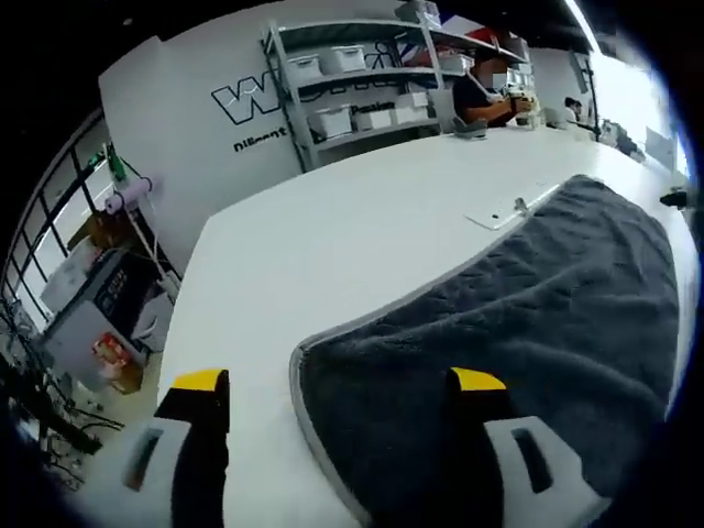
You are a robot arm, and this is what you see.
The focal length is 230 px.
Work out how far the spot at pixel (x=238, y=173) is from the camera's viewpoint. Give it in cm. Close to 196.2 centimeters.
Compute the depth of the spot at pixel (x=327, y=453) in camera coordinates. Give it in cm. 10.9 centimeters, roughly.
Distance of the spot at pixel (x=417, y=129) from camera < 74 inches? no
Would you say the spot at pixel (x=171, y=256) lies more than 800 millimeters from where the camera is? yes
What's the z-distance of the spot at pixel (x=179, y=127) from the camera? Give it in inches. It's roughly 56.5 inches from the lens.
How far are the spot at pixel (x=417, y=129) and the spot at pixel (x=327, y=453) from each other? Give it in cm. About 304.3 centimeters.
